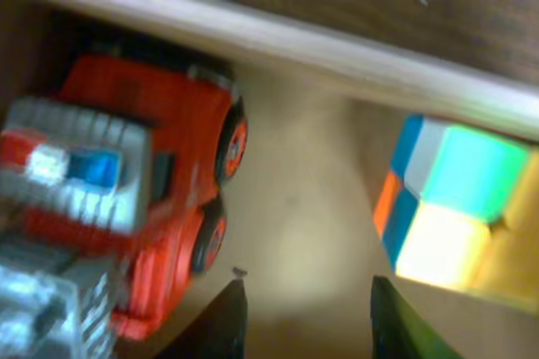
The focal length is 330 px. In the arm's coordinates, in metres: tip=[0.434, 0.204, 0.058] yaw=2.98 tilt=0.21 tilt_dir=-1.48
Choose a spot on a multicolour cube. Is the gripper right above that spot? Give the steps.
Multicolour cube: pixel (462, 219)
Spot straight below the gripper: (307, 221)
Offset right in the image ≈ 0.049 m
Offset up in the image ≈ 0.020 m
Image right, in the arm's axes = (cos(yaw), sin(yaw)) = (cos(2.98), sin(2.98)) = (-0.987, 0.161)
Image up, in the arm's axes = (-sin(yaw), cos(yaw)) = (-0.161, -0.987)
Move = offset right × image right + offset up × image up = 0.049 × (-0.987, 0.161) + 0.020 × (-0.161, -0.987) = (-0.052, -0.012) m
Goal = tip + move = (0.434, 0.204) + (-0.052, -0.012) = (0.382, 0.192) m
Distance to move = √((-0.052)² + (-0.012)²) = 0.053 m
Lined up (within 0.02 m)? 0.053 ≥ 0.02, so no
